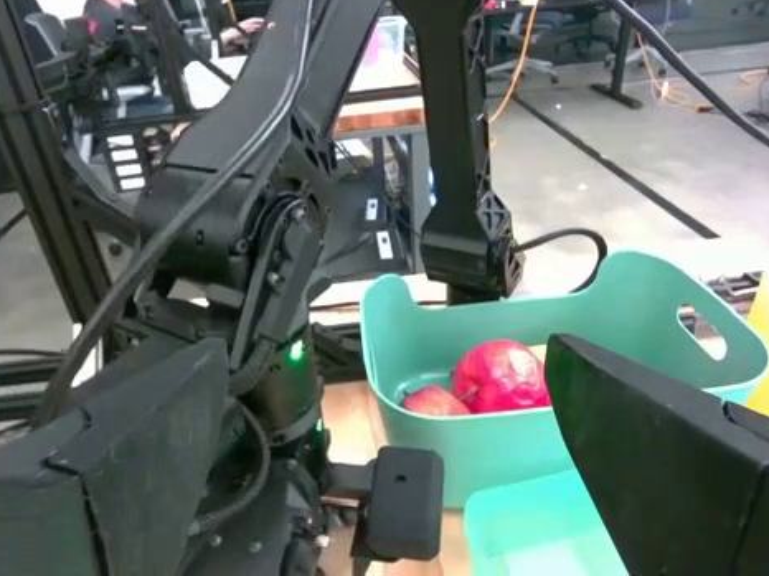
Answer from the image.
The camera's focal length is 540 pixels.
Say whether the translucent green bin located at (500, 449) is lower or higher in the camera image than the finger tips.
Lower.
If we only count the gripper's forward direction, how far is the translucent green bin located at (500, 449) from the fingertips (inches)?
Roughly 7.5 in.
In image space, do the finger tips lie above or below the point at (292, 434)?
Above.
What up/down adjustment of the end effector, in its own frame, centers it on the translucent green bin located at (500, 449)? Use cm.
17.3 cm down.
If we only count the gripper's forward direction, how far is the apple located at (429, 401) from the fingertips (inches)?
Roughly 10.5 in.
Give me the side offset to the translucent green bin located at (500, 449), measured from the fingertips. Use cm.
9.0 cm to the right.
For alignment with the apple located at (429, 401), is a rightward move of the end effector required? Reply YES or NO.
YES.
